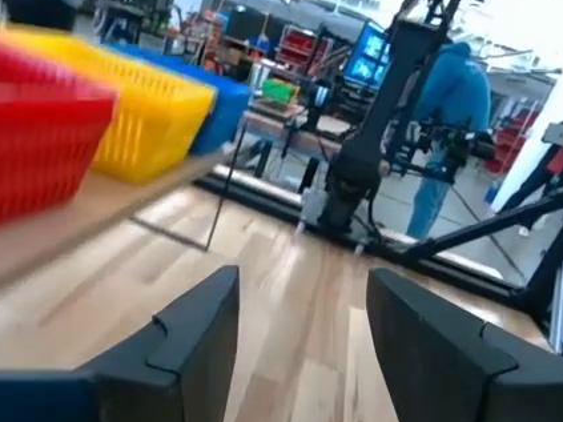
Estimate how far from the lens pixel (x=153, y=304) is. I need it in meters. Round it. 0.44
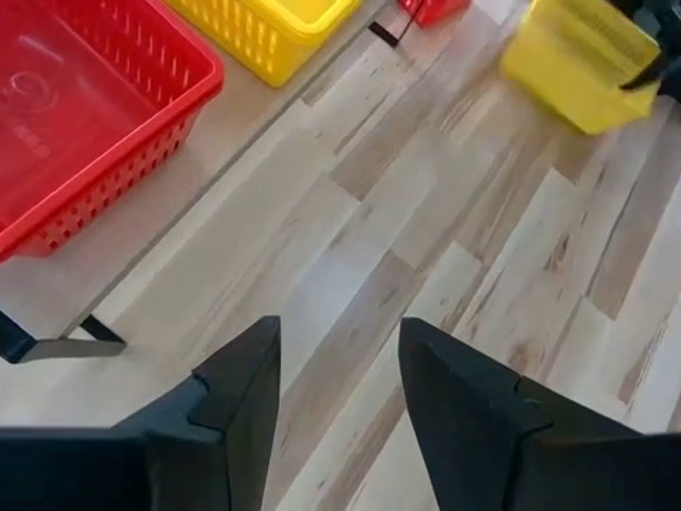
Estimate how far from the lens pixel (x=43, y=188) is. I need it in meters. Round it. 0.20
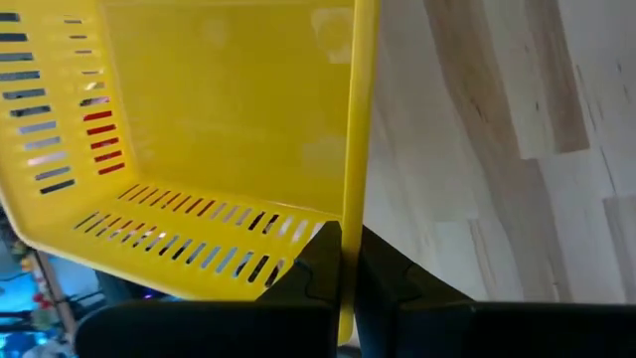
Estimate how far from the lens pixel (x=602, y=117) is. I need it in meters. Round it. 0.23
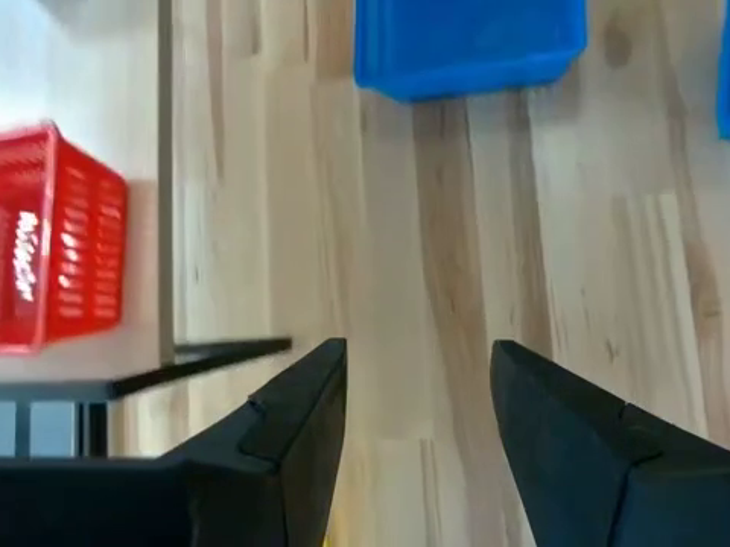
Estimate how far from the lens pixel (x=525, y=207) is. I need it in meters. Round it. 0.36
